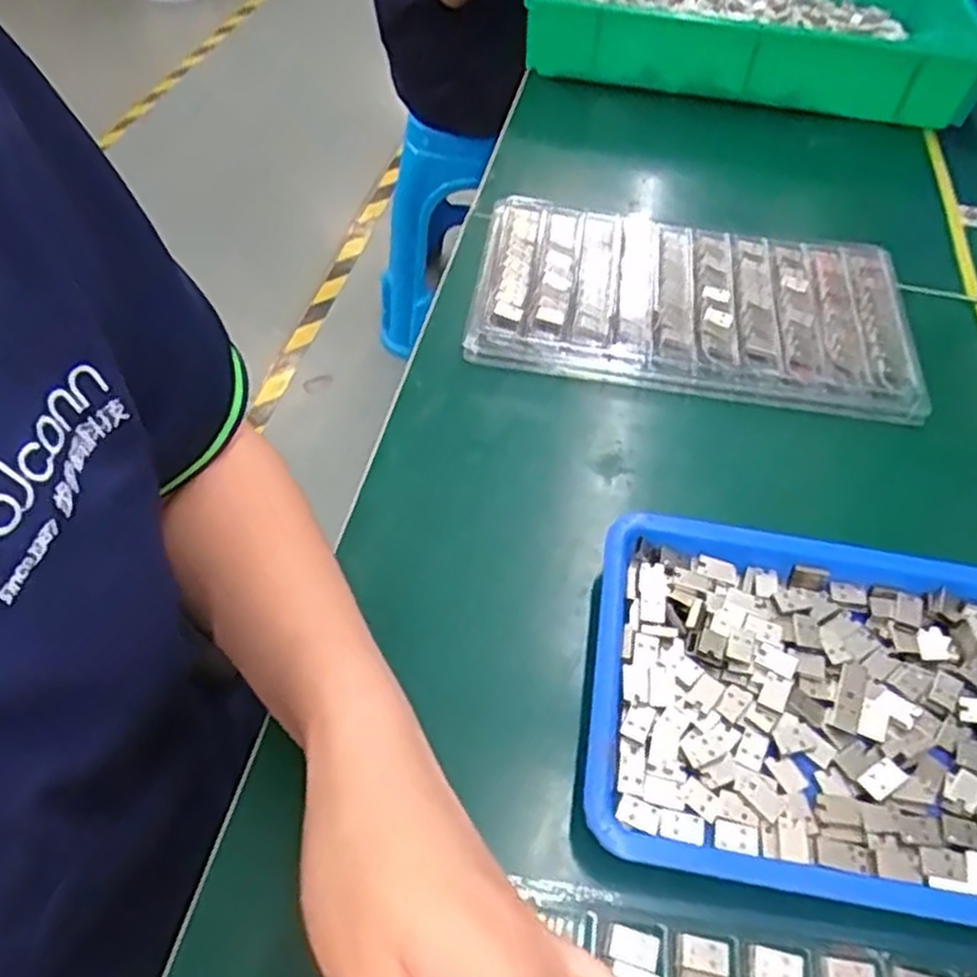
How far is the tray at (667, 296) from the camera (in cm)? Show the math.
Opposite edges: (477, 278), (911, 338)
True size ~ 30.7 cm
Apparent size = sqrt((911 - 477)**2 + (338 - 278)**2) = 438 px
Focal length ~ 800 px
Depth = focal length * true size / apparent size = 800 * 30.7 / 438 = 56.1 cm
